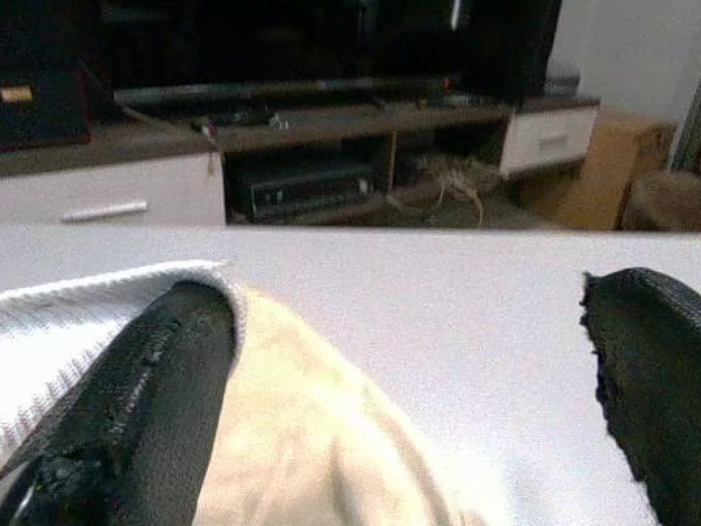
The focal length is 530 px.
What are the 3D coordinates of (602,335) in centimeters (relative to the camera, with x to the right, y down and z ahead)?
(4.6, 1.3, 9.5)

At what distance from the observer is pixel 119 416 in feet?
0.211

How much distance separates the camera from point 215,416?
0.094 meters

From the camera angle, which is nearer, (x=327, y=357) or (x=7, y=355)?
(x=7, y=355)

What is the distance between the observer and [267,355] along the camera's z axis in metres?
0.372

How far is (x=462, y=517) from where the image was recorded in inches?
11.13

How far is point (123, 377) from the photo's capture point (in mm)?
69

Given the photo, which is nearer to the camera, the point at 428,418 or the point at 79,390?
the point at 79,390

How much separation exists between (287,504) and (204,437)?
208mm

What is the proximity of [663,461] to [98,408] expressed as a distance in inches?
3.09

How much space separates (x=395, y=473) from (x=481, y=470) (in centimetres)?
5.6

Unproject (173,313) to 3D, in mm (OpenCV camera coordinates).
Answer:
(-27, 8, 83)

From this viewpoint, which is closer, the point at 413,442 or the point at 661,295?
the point at 661,295

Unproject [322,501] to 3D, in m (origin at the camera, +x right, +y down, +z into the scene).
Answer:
(-0.014, 0.121, 0.274)

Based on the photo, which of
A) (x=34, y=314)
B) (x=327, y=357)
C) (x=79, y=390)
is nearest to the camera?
(x=79, y=390)

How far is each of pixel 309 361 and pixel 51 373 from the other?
27.5cm

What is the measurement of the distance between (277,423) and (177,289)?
0.244m

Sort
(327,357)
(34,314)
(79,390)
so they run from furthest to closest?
(327,357) → (34,314) → (79,390)

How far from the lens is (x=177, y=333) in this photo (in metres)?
0.079

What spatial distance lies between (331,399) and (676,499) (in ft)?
0.896

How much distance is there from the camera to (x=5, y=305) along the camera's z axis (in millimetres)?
97

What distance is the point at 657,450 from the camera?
7.9cm

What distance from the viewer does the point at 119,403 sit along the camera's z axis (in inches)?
2.58
